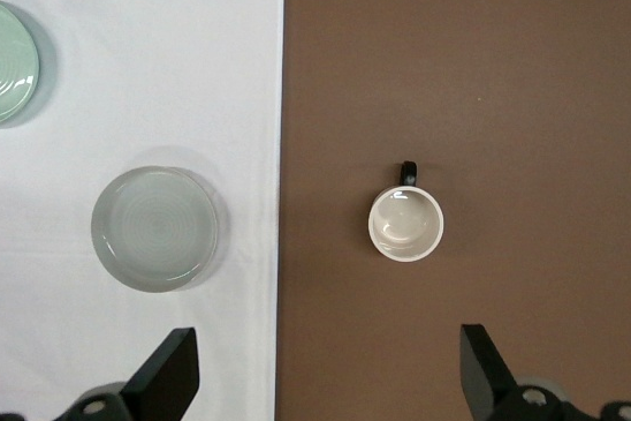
Question: Could you tell me the width of the plate?
Answer: about 18.7 cm

Question: In this picture, how far from the camera is the plate?
Answer: about 65.1 cm

Question: How far apart, point to point, are the plate near column 156, row 227 and the mug near column 405, row 224?
Answer: about 36.5 cm

